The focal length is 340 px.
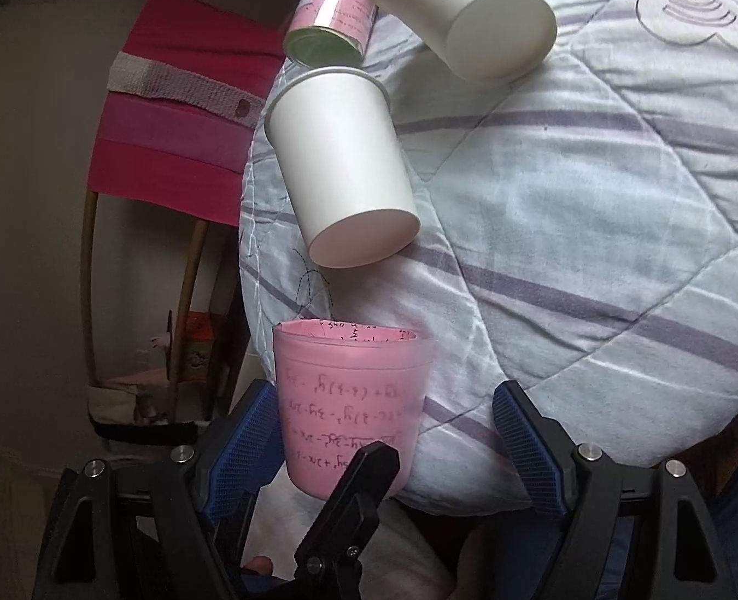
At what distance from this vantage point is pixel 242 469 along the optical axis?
0.086 metres

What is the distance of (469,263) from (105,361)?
199.9 cm

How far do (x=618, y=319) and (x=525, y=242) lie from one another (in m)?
0.044

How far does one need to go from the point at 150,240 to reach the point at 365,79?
1.508m

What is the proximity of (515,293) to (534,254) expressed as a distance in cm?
1.6

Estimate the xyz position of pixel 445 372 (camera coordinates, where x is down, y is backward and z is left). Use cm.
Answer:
(3.0, -13.6, -3.2)

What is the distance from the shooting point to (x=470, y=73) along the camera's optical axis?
0.365 feet

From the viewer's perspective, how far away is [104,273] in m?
1.217

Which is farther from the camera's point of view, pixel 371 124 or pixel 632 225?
pixel 371 124

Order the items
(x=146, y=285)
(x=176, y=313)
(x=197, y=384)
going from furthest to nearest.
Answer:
1. (x=197, y=384)
2. (x=176, y=313)
3. (x=146, y=285)

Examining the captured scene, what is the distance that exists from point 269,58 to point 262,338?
0.962 meters

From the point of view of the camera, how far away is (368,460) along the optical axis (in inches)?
3.89

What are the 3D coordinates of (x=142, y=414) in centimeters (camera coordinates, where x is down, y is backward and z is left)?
(62.4, -147.1, 124.6)

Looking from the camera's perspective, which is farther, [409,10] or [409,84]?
[409,84]

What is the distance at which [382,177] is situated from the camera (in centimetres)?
13.1

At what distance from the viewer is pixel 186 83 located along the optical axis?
75.8cm

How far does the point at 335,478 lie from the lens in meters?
0.112

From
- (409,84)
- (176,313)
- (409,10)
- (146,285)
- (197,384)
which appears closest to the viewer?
(409,10)

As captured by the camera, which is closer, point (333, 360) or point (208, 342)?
point (333, 360)

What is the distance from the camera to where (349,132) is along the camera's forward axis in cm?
13.0

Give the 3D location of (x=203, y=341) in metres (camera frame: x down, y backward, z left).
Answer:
(0.196, -1.472, 0.793)

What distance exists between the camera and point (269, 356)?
0.274 metres

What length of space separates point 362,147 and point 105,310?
1763 mm
